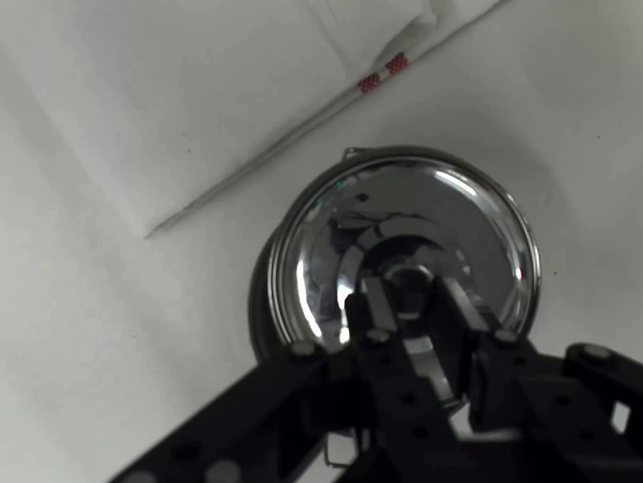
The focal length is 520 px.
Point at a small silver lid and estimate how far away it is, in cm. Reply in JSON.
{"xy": [405, 216], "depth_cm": 18.3}
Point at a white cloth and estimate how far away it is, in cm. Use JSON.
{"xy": [181, 83], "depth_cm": 21.7}
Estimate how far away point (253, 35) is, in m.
0.214
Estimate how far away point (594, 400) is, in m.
0.099
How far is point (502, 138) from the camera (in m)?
0.230
